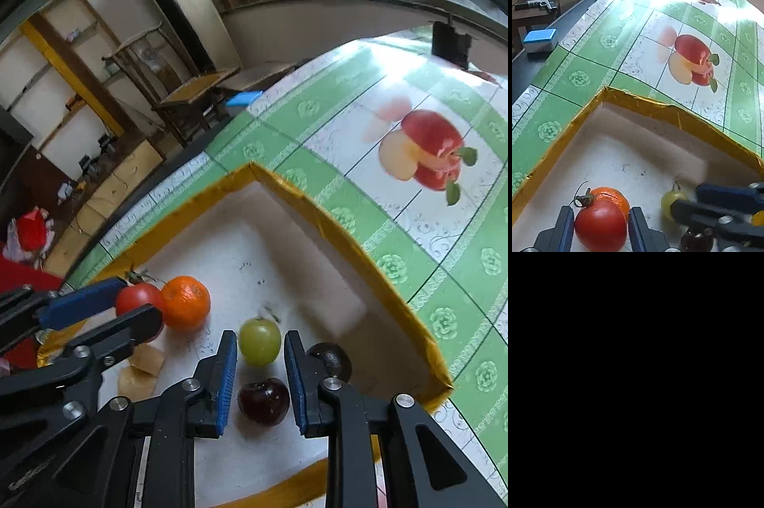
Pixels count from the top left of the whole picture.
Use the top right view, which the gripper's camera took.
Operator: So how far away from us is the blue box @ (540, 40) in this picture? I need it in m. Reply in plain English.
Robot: The range from the camera to the blue box @ (540, 40) is 0.246 m.
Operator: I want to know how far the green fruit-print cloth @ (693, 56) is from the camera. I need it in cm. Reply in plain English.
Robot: Measured from the camera, the green fruit-print cloth @ (693, 56) is 27.8 cm away.
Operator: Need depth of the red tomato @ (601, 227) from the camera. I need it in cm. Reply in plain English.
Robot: From where the picture was taken, the red tomato @ (601, 227) is about 10.6 cm away.
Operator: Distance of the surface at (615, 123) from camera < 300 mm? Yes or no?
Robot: Yes.
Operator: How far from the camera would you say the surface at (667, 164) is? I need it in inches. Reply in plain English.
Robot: The surface at (667, 164) appears at a camera distance of 7.9 in.
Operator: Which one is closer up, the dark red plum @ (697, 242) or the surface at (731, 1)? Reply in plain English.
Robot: Measured from the camera, the closer of the dark red plum @ (697, 242) and the surface at (731, 1) is the dark red plum @ (697, 242).
